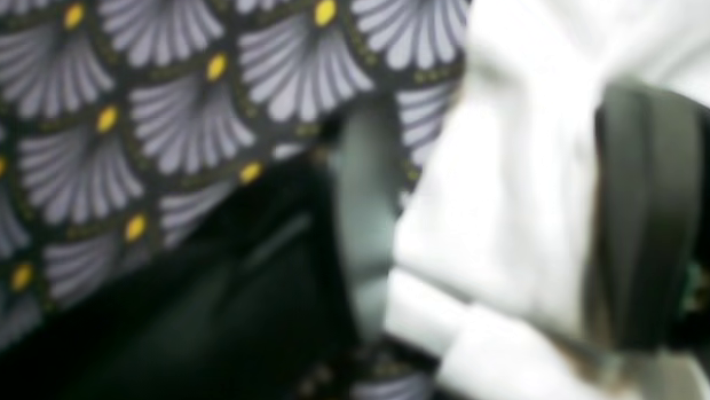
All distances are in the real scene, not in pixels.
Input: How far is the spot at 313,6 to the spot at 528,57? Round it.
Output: The Euclidean distance from the spot at 313,6 to the spot at 528,57 measures 5 cm.
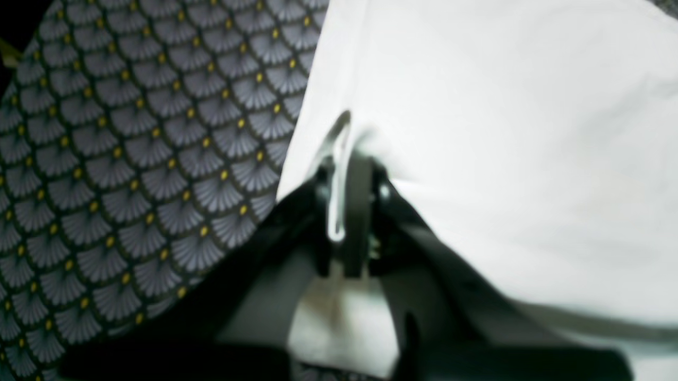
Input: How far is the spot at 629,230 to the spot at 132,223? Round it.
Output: The Euclidean distance from the spot at 629,230 to the spot at 132,223 measures 34 cm.
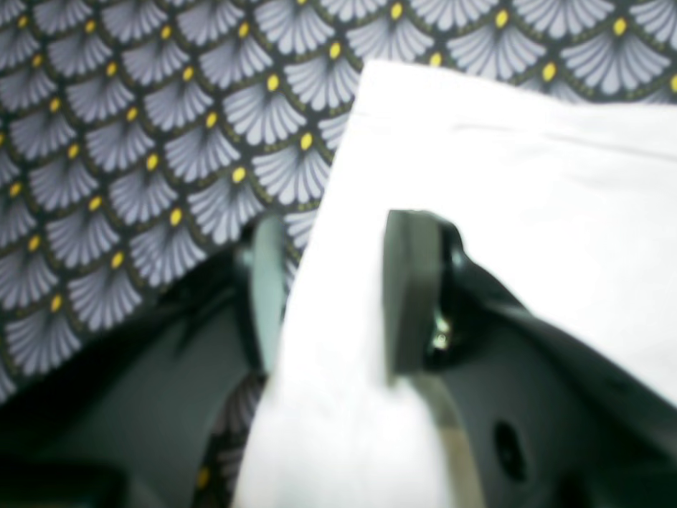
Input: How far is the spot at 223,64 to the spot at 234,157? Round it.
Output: The Euclidean distance from the spot at 223,64 to the spot at 234,157 measures 4 cm.
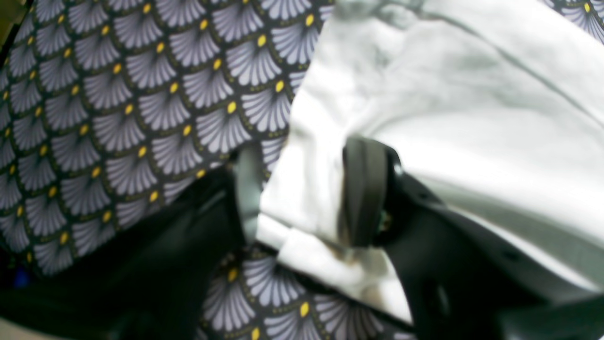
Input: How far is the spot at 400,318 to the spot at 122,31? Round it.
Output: The Euclidean distance from the spot at 400,318 to the spot at 122,31 measures 21 cm.
